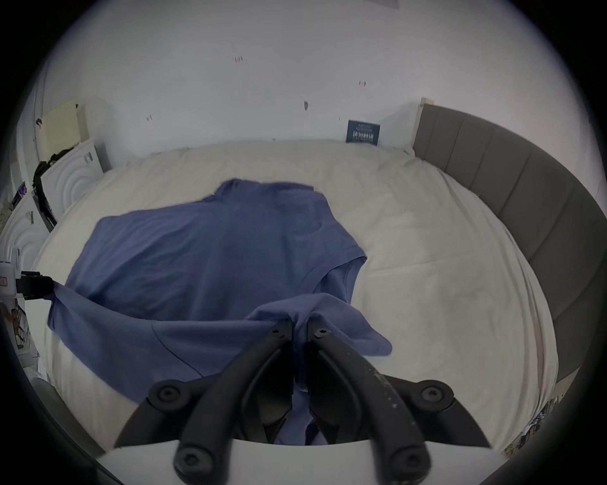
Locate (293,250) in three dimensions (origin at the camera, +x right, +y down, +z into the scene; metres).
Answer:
(-0.014, 0.010, 0.253)

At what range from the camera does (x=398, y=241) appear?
0.908 ft

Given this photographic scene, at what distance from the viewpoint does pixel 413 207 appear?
1.146 feet

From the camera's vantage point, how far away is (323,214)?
0.302 meters

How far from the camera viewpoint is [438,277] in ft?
0.739

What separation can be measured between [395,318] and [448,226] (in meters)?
0.265

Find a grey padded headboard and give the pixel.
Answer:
(524, 184)

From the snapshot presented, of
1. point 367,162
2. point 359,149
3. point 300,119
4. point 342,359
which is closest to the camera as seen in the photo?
point 342,359

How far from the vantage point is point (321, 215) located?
0.298m

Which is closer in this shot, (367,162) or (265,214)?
(265,214)

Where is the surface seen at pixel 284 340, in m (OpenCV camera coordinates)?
(-0.010, 0.048, 0.080)

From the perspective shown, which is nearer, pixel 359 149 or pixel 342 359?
pixel 342 359

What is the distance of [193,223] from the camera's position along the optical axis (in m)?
0.292

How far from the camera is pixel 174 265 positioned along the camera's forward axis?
0.747 feet

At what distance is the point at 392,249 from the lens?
10.41 inches

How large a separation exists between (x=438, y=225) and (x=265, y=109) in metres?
0.910

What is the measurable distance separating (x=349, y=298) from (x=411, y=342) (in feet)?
0.319

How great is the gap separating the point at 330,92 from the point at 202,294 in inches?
38.29
